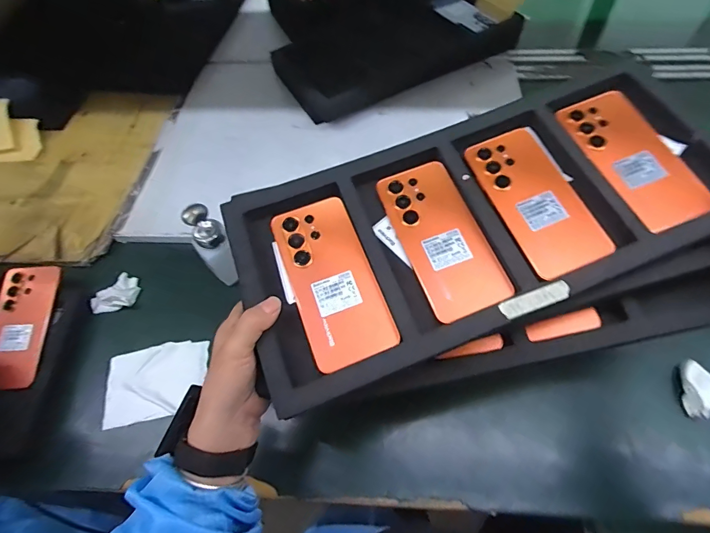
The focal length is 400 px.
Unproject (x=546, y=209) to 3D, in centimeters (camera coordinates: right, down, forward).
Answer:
(19.1, -5.6, 38.3)

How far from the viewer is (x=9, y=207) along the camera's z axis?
2.284 feet

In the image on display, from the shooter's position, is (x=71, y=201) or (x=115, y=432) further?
(x=71, y=201)

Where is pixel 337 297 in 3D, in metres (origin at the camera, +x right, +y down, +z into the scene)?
(-0.016, 0.029, 0.373)

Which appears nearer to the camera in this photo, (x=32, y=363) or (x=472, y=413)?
(x=472, y=413)

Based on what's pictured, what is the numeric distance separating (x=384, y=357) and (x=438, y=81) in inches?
26.55

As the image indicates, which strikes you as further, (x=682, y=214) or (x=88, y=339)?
(x=88, y=339)

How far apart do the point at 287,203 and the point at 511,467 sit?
39.9cm

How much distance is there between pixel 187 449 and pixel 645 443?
52.5 cm

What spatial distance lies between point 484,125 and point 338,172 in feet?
0.56

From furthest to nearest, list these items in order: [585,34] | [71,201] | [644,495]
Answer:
[585,34] → [71,201] → [644,495]

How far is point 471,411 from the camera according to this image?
49.6 cm

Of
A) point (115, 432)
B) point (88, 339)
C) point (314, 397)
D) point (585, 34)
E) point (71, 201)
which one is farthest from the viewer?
point (585, 34)

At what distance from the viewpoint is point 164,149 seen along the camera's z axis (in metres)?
0.74

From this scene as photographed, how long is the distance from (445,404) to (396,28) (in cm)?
73.0

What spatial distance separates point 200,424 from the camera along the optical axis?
13.65 inches

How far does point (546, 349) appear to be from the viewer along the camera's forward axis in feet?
1.29

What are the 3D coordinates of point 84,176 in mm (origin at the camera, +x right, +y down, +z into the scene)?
(-461, -154, 712)

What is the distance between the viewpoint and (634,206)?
0.37m

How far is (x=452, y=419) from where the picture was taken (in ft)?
1.63

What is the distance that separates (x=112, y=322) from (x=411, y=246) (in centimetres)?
46.2

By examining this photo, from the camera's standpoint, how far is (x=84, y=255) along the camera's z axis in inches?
25.09

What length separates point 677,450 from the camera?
0.46 meters
